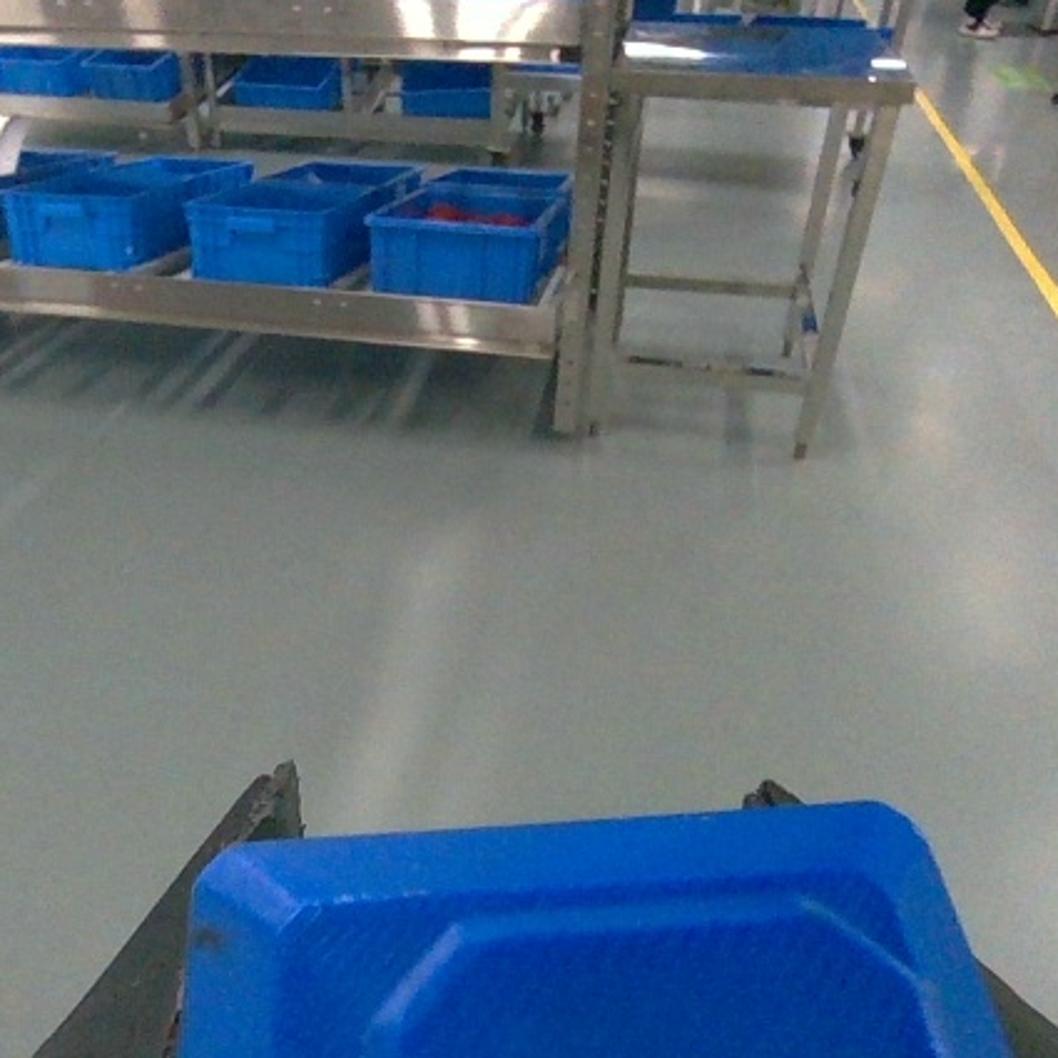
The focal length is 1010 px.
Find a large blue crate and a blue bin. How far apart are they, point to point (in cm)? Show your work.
Large blue crate: pixel (474, 262), depth: about 200.6 cm
Blue bin: pixel (735, 992), depth: about 5.9 cm
Gap across the image: about 70.1 cm
Depth gap = 200.6 - 5.9 = 194.7 cm
Total distance = sqrt(gap across the image^2 + depth gap^2) = sqrt(70.1^2 + 194.7^2) = 206.9 cm
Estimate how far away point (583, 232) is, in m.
2.02
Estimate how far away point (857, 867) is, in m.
0.06
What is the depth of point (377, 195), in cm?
237.1
